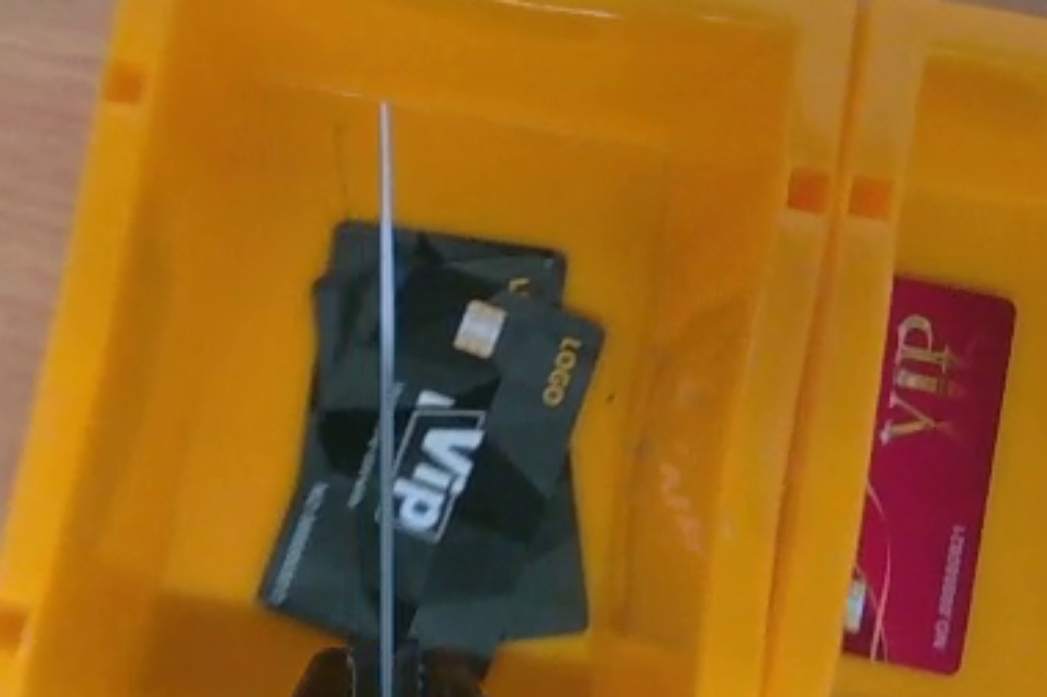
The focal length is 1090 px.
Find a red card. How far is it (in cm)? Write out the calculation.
Position in the image: (946, 359)
Opposite edges: (900, 662), (956, 291)
Apparent size = √((956 - 900)² + (662 - 291)²) = 375 px
Real size ≈ 8.3 cm
Distance from the camera = focal length · real size / apparent size = 1090 · 8.3 / 375 = 24.1 cm
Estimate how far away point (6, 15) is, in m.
0.256
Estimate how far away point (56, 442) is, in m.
0.169
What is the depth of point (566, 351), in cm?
24.3
